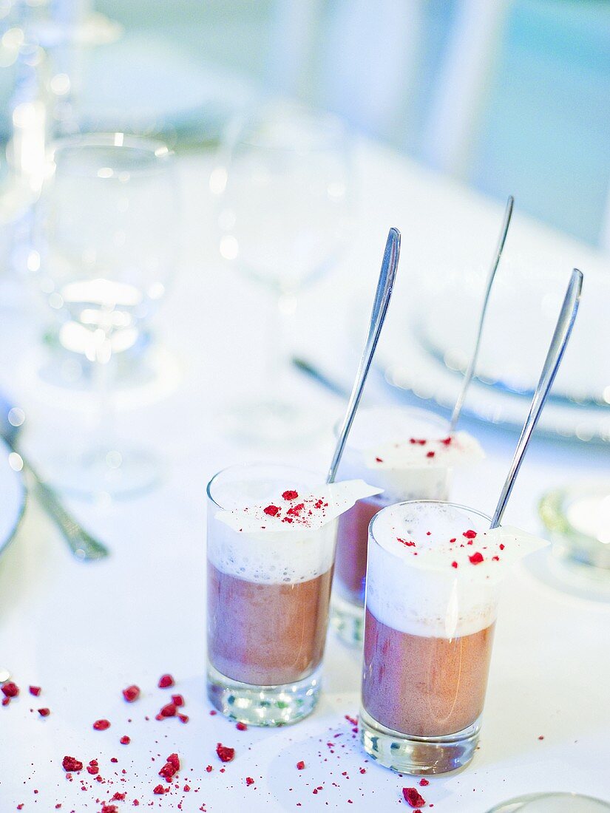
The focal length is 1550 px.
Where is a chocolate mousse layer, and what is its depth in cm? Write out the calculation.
Location: (424, 679)
Opposite edges: (364, 674), (486, 685)
Size in the image = sqrt((486 - 364)**2 + (685 - 674)**2) = 122 px
Real size ~ 4.6 cm
Depth = focal length * real size / size in the image = 1550 * 4.6 / 122 = 58.4 cm
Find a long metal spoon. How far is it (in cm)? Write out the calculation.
Location: (543, 385)
Opposite edges: (495, 527), (580, 273)
Size in the image = sqrt((580 - 495)**2 + (527 - 273)**2) = 268 px
Real size ~ 9.7 cm
Depth = focal length * real size / size in the image = 1550 * 9.7 / 268 = 56.1 cm
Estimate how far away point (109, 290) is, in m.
0.769
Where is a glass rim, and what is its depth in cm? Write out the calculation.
Location: (115, 145)
Opposite edges: (50, 143), (174, 153)
Size in the image = sqrt((174 - 50)**2 + (153 - 143)**2) = 124 px
Real size ~ 6.0 cm
Depth = focal length * real size / size in the image = 1550 * 6.0 / 124 = 75.0 cm
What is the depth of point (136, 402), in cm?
88.1
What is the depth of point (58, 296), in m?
0.758
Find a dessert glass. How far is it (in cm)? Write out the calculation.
Location: (429, 635)
Opposite edges: (416, 771), (438, 503)
Size in the image = sqrt((438 - 416)**2 + (771 - 503)**2) = 269 px
Real size ~ 10.0 cm
Depth = focal length * real size / size in the image = 1550 * 10.0 / 269 = 57.6 cm
